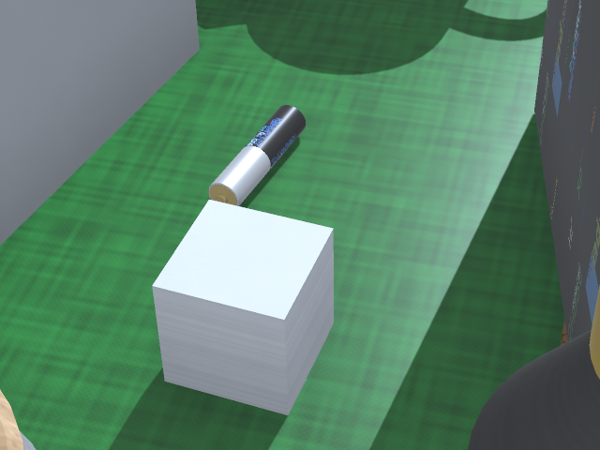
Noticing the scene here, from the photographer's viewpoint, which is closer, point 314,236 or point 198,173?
point 314,236

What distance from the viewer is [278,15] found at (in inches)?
18.44

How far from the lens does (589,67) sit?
318 mm

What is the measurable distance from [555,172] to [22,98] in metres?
0.153

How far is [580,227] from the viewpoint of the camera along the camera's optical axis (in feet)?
1.070

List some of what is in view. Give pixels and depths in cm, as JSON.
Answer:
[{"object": "block", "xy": [246, 305], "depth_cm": 30.8}]

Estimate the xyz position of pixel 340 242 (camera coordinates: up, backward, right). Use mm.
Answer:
(-5, -375, 12)

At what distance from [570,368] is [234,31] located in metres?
0.296

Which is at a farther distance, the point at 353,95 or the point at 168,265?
the point at 353,95

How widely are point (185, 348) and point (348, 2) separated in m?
0.193

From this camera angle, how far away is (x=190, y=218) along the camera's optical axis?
385mm

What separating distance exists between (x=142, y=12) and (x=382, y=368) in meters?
0.147

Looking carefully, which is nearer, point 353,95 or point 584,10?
point 584,10

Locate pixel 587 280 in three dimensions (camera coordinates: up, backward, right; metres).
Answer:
(-0.014, -0.315, 0.070)

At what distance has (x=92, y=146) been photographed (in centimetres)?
40.7

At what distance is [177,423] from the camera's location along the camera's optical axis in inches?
12.82

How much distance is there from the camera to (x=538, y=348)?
342 millimetres

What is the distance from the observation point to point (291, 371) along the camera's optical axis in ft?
1.050
